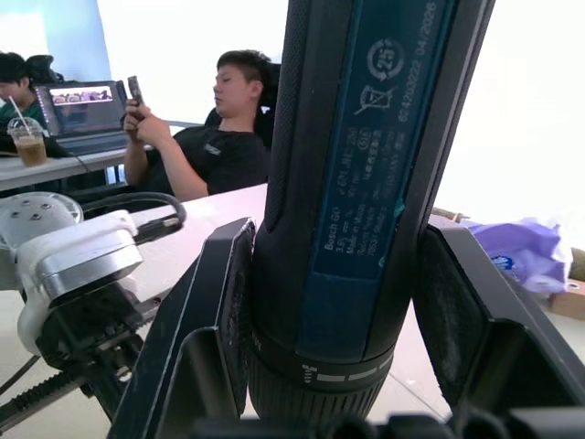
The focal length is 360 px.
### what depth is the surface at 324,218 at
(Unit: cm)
Around 6.7cm

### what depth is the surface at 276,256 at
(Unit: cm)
Around 7.6cm

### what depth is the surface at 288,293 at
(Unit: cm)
Around 7.5cm

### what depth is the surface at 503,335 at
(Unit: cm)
Around 5.6cm

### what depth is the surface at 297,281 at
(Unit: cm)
Around 7.4cm

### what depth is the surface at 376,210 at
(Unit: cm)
Around 6.6cm

